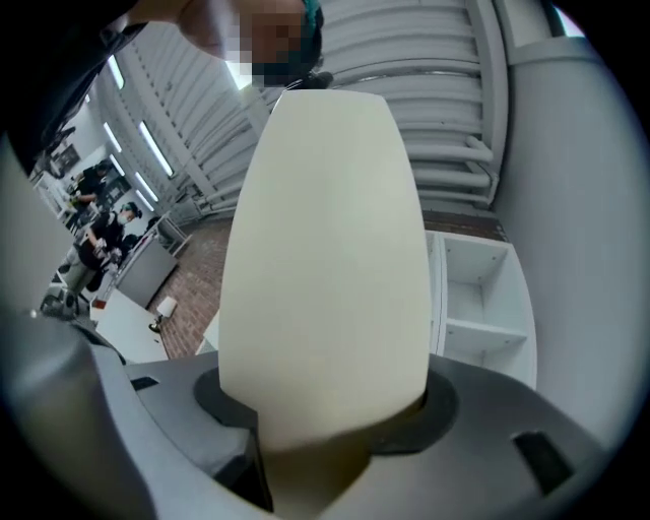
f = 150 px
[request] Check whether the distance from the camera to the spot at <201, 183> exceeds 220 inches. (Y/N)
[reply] N.
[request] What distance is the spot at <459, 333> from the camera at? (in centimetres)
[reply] 31 centimetres.
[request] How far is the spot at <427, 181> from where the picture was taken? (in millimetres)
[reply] 868 millimetres.
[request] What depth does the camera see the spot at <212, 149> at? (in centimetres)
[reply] 166 centimetres.
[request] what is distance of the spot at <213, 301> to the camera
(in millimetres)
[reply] 1070 millimetres.
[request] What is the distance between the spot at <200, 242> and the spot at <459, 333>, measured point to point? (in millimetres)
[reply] 2985 millimetres.
